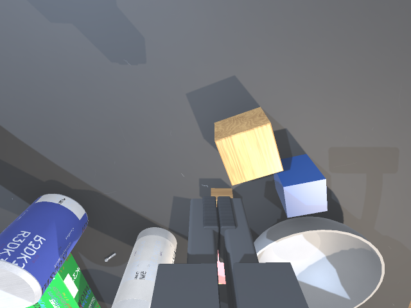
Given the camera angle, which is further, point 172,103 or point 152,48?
point 172,103

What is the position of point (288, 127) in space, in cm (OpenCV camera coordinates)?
(9.2, -3.0, 26.9)

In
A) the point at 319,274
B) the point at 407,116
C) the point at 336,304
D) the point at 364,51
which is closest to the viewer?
the point at 364,51

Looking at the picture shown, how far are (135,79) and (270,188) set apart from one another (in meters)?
0.20

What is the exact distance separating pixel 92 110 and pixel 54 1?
0.339ft

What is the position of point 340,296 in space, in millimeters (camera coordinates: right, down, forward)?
(185, 194, 329)

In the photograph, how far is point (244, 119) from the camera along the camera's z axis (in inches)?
9.55

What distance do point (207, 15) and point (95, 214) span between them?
11.18 inches

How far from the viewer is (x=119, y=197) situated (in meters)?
0.32

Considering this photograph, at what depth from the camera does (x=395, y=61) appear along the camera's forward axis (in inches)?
9.27

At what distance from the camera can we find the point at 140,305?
0.24 metres

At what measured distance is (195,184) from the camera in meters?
0.31

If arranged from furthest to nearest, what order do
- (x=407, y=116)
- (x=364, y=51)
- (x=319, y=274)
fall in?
(x=319, y=274)
(x=407, y=116)
(x=364, y=51)

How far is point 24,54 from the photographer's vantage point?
0.24 meters

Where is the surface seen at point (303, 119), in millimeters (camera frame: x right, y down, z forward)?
(106, -38, 264)

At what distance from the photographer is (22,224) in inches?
10.37

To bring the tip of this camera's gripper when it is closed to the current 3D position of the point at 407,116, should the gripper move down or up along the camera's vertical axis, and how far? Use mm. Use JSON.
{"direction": "up", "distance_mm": 77}

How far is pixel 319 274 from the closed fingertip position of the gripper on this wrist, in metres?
0.29

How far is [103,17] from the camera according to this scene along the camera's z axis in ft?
0.74

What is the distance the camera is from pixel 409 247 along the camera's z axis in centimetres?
34.5

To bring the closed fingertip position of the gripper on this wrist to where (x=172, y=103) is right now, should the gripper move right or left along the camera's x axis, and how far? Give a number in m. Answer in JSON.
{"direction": "left", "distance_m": 0.042}

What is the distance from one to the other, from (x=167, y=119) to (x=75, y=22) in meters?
0.12

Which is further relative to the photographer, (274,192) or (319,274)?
(319,274)

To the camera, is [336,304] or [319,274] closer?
[336,304]

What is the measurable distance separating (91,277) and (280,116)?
38.3cm

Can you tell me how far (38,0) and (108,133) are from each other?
136mm

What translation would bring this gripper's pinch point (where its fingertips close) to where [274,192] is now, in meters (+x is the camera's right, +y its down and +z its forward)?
(0.082, 0.011, 0.155)
